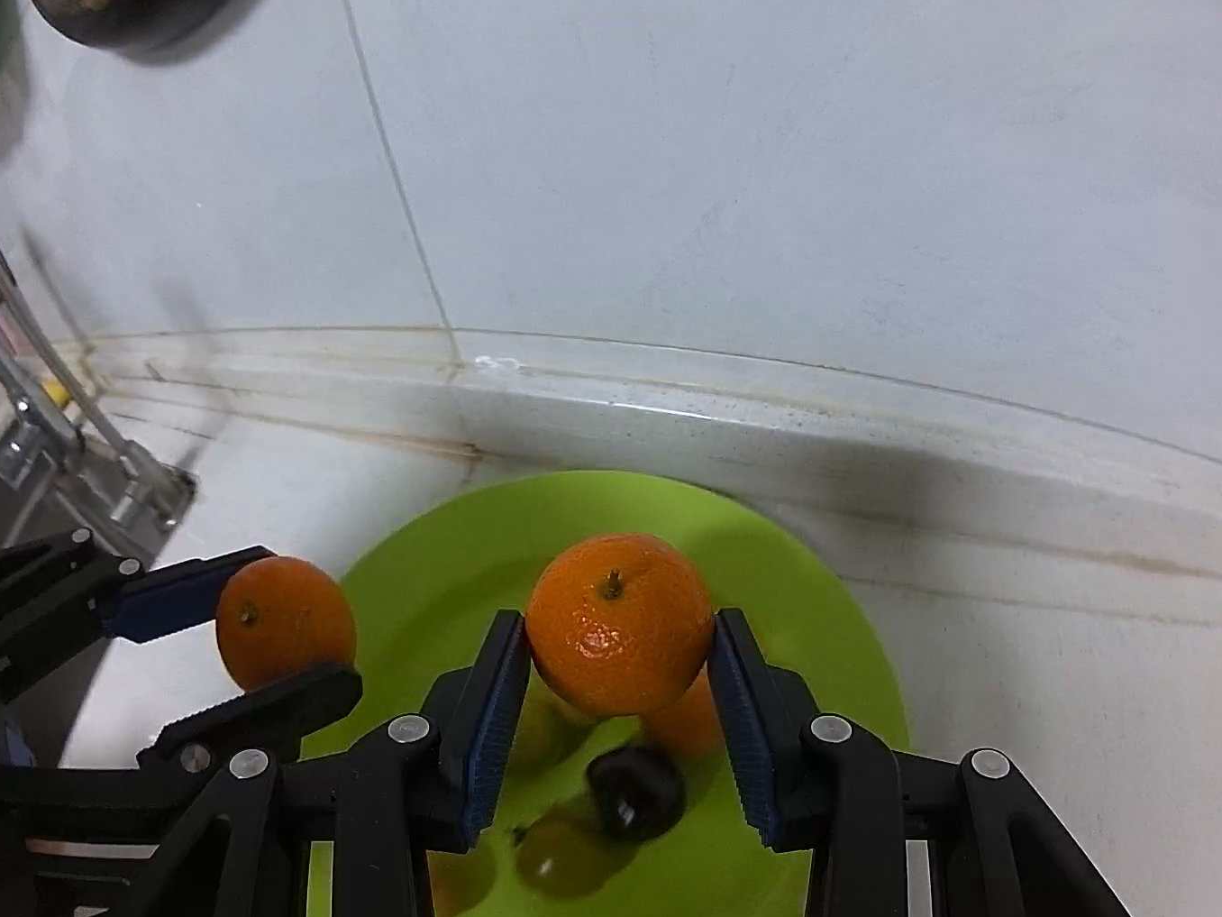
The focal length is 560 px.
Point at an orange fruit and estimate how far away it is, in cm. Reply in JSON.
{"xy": [617, 617], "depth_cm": 9.6}
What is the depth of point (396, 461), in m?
0.267
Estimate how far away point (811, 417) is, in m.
0.196
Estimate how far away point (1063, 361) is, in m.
0.144
